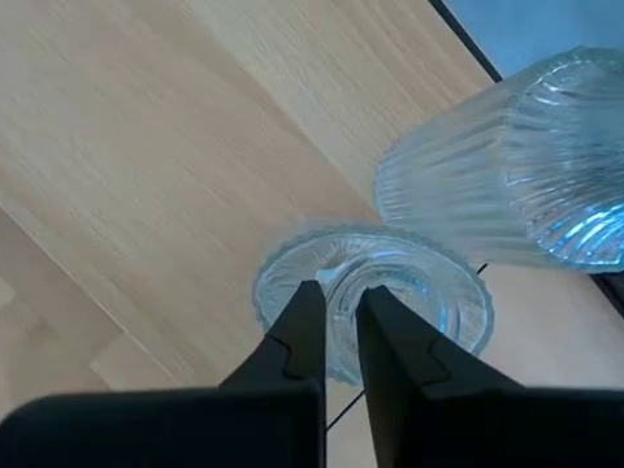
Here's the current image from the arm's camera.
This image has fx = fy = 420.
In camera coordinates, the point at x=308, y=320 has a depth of 0.08 m.
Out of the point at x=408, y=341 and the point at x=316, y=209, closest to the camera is the point at x=408, y=341.
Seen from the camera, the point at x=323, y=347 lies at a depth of 0.07 m.
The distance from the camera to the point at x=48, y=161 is 0.16 m.
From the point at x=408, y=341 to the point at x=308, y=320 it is 0.02 m.
